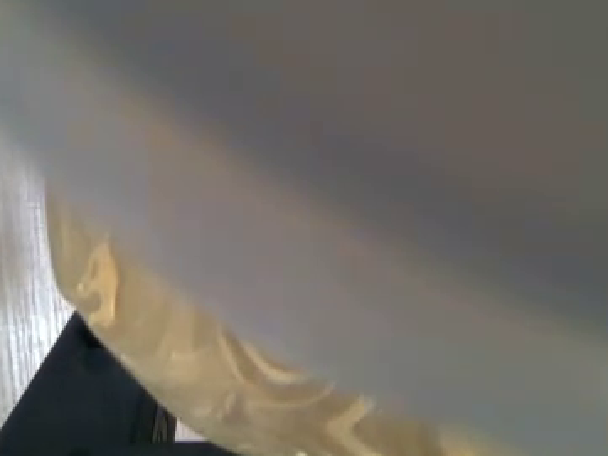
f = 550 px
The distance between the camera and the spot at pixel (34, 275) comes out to 25.8 centimeters.
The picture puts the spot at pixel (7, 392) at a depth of 24.9 centimeters.
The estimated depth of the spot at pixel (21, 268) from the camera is 25.5 centimeters.
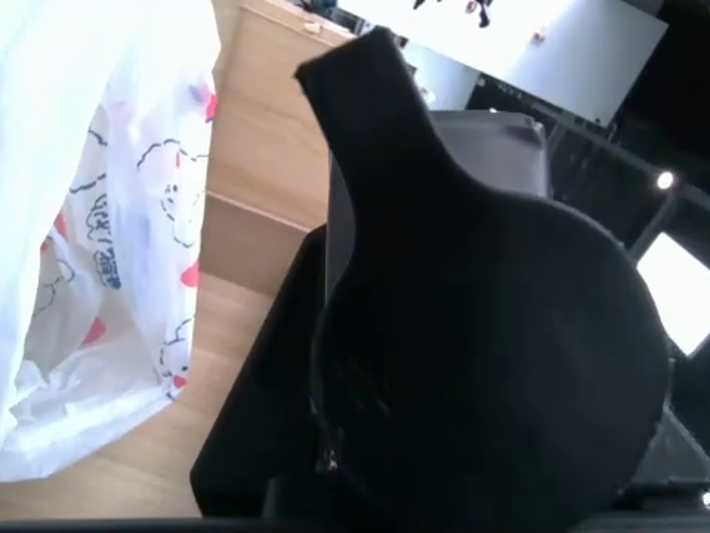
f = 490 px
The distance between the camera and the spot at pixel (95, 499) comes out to 42.1 centimeters.
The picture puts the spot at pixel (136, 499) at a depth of 42.5 centimeters.
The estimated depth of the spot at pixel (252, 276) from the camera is 77.3 centimeters.
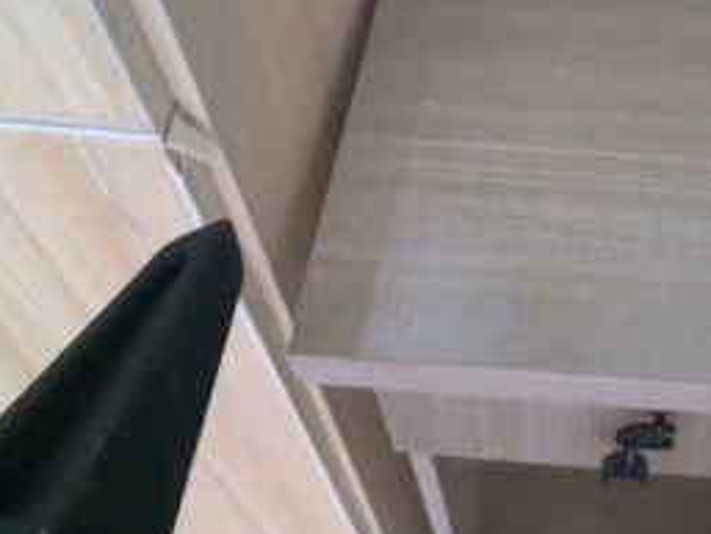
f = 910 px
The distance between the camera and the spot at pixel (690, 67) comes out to 43.8 centimeters.
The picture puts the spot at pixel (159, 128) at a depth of 32.0 centimeters.
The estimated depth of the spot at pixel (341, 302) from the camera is 39.1 centimeters.
